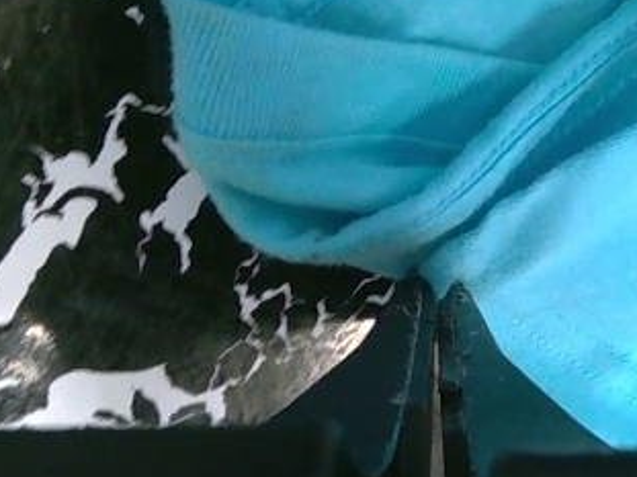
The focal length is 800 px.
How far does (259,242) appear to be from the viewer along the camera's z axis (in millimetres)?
132

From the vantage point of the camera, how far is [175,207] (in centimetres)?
13.1

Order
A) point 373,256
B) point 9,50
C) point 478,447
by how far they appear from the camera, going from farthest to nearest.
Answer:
point 373,256 → point 9,50 → point 478,447

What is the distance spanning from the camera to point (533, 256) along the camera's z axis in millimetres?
141

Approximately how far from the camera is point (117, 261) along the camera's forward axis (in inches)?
5.20

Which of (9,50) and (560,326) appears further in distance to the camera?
(560,326)

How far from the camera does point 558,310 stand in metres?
0.151

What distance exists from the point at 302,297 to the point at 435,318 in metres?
0.028

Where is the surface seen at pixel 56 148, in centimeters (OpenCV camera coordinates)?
(-3.7, -1.3, 12.2)

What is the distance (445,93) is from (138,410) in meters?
0.076

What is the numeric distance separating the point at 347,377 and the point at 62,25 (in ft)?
0.205

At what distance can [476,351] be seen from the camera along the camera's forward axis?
4.22 inches

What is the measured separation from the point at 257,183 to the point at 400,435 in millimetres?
57

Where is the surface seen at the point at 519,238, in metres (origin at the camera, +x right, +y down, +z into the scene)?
(0.036, 0.000, 0.139)

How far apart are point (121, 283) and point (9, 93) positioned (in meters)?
0.034

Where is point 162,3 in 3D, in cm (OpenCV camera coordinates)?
(-2.2, -3.4, 11.8)

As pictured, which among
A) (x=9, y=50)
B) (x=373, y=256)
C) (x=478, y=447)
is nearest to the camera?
(x=478, y=447)

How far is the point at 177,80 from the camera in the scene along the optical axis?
4.64 inches

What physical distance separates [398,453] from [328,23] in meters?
0.074

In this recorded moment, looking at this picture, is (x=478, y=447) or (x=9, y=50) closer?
(x=478, y=447)

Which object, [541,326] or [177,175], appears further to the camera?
[541,326]

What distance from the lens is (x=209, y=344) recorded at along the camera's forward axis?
143 mm

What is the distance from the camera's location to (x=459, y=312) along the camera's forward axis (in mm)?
127
